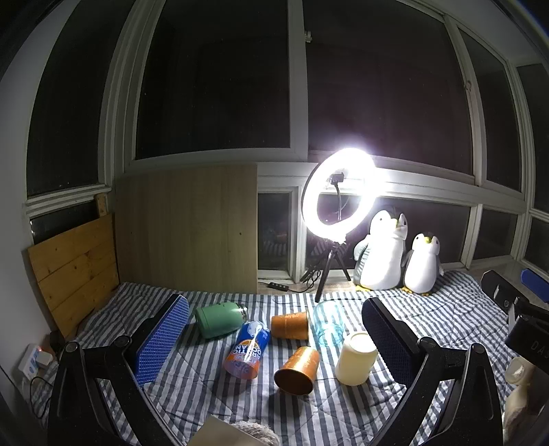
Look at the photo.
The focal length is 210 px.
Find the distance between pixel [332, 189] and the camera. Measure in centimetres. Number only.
62.7
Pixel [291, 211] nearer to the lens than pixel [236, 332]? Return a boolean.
false
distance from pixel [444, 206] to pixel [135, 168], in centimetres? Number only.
131.2
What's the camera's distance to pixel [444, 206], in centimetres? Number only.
72.0
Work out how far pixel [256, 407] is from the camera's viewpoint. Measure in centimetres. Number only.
28.0
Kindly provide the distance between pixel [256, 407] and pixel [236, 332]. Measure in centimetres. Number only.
22.1
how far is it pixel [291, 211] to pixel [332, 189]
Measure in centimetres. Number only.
16.4
